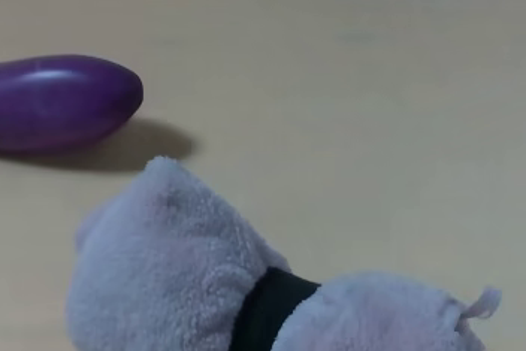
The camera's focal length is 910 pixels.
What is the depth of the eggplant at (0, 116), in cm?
49.6
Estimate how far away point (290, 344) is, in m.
0.351
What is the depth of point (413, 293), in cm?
35.8
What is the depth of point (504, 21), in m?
0.622
